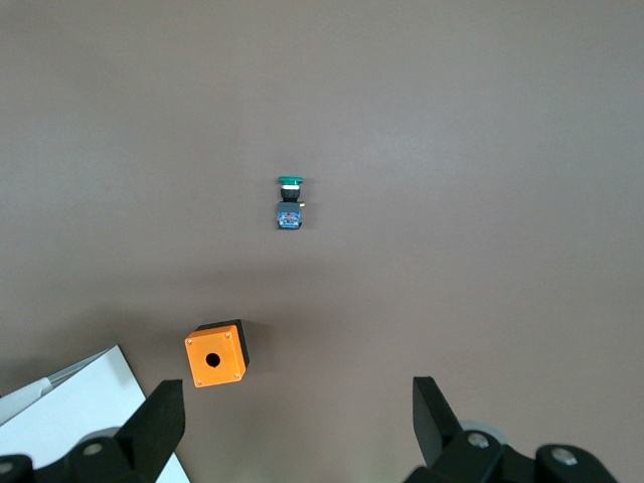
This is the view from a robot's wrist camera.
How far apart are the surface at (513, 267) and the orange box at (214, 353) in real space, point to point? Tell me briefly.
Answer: It comes to 19.0 inches.
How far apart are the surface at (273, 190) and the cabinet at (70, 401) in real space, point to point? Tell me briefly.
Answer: It comes to 15.8 inches.
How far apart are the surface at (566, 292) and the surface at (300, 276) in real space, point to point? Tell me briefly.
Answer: It comes to 16.7 inches.
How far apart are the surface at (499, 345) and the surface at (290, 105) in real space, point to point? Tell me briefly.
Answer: It comes to 20.0 inches.
